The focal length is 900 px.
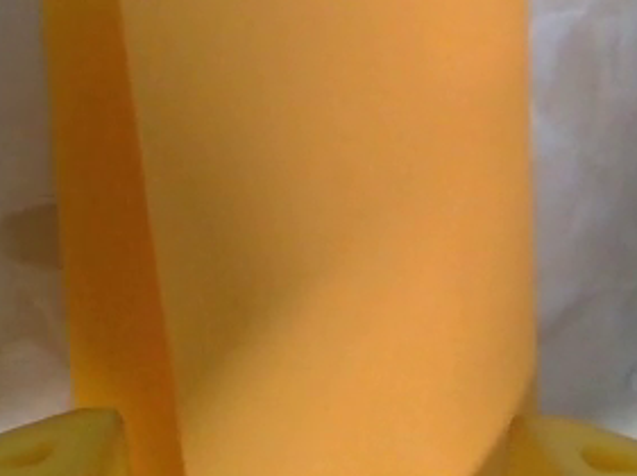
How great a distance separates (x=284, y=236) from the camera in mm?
106

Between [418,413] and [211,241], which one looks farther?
[418,413]

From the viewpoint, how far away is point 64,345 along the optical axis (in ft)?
0.353

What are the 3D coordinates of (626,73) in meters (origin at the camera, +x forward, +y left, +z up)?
(0.201, -0.070, 0.038)

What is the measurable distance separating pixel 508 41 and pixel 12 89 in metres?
0.088

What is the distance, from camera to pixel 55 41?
9.4 cm

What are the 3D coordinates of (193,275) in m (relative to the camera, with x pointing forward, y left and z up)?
(0.095, 0.013, -0.004)

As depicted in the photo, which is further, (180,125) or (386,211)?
(386,211)

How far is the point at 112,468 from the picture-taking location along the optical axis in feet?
0.300

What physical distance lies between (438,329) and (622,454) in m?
0.056

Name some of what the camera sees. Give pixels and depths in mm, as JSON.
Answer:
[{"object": "paper", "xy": [325, 264], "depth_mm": 113}]

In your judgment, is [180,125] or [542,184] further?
[542,184]

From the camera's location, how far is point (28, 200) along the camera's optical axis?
0.328 ft

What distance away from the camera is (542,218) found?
18.4 cm

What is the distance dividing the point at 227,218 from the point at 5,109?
2.7cm

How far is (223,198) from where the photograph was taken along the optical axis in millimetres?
97

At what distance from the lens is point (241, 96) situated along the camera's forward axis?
9.7cm

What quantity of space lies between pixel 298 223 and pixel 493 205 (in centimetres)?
5.3
